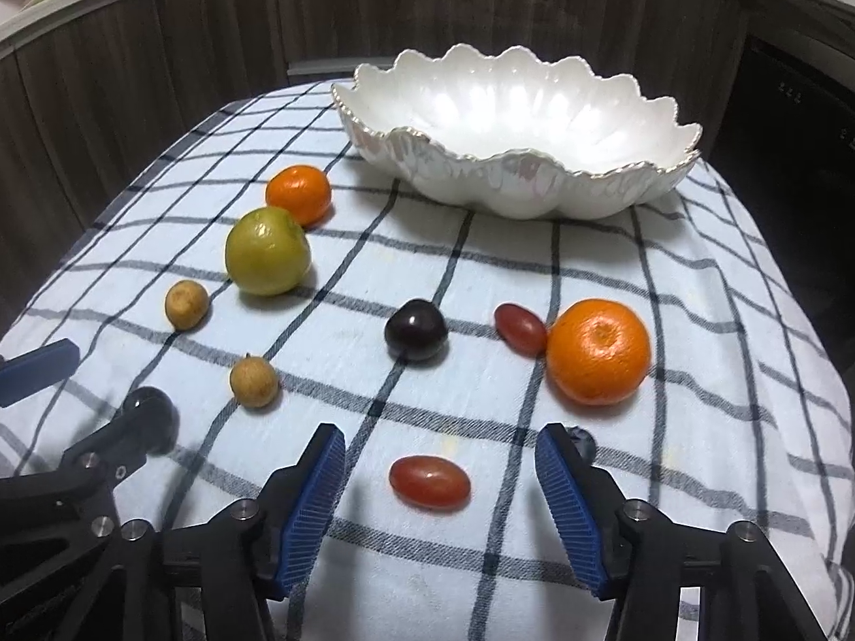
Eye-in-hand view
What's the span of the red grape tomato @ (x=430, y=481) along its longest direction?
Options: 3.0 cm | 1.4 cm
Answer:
3.0 cm
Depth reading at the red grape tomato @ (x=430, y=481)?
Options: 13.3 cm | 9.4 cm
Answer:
13.3 cm
